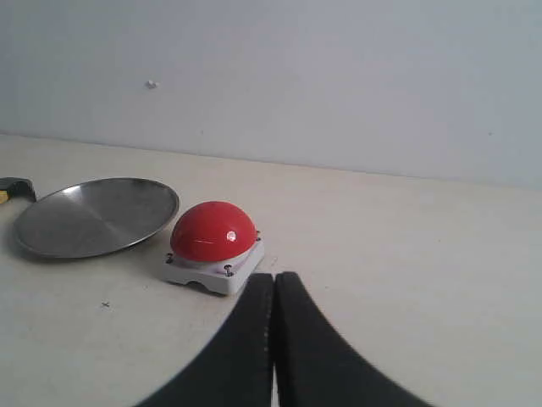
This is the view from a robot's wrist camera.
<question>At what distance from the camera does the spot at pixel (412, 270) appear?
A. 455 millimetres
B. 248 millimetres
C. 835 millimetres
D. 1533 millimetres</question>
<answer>A</answer>
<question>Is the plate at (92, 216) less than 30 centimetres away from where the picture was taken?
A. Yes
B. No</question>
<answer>B</answer>
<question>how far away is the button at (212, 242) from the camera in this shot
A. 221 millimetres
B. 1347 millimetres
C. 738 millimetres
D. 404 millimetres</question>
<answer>D</answer>
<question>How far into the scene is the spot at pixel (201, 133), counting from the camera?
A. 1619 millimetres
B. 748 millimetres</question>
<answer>B</answer>
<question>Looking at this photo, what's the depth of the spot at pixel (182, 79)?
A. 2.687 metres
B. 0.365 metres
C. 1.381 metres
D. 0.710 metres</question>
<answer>D</answer>
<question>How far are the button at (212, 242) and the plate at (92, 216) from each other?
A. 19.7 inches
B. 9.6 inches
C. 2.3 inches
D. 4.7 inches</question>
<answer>B</answer>
